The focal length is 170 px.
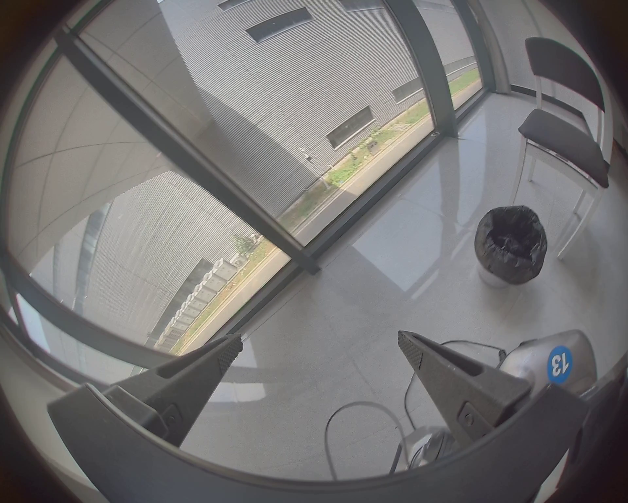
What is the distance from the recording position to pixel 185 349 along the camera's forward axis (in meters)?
0.855
